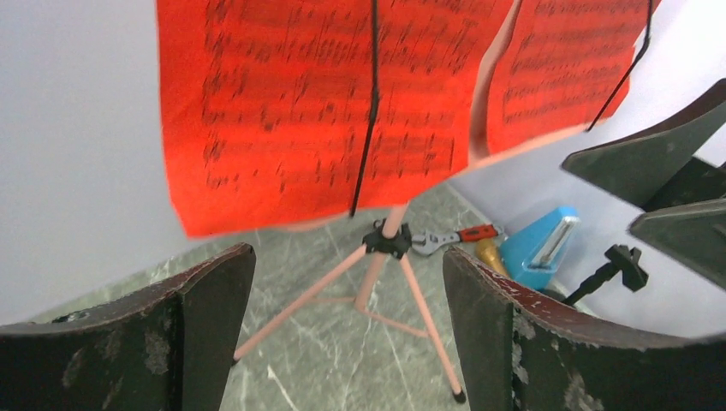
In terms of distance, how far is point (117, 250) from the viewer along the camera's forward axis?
60.8 cm

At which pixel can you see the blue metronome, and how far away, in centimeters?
(539, 248), 73.6 centimeters

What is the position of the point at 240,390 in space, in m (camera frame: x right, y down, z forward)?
(-0.188, 0.281, 0.566)

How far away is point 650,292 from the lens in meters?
0.730

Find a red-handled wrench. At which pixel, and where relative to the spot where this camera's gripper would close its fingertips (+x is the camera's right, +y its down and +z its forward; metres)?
(449, 239), offset (0.210, 0.055, 0.710)

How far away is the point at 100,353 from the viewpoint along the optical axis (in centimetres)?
6.2

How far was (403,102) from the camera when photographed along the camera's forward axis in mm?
246

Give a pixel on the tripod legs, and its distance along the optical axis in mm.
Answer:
(369, 284), 594 mm

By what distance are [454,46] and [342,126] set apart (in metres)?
0.092

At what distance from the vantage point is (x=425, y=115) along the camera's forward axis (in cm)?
25.9

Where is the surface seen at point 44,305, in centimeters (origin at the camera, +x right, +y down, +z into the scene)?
(-50.6, 15.5, 58.1)

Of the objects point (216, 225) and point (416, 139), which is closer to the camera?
point (216, 225)

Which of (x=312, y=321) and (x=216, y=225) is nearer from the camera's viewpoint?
(x=216, y=225)

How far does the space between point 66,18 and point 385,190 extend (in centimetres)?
39.5

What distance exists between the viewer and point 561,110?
13.38 inches

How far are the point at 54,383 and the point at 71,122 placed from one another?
518 mm

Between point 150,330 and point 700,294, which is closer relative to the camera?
point 150,330

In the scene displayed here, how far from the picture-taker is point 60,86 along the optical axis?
0.417 meters

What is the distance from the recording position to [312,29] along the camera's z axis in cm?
18.3

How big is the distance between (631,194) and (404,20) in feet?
0.686
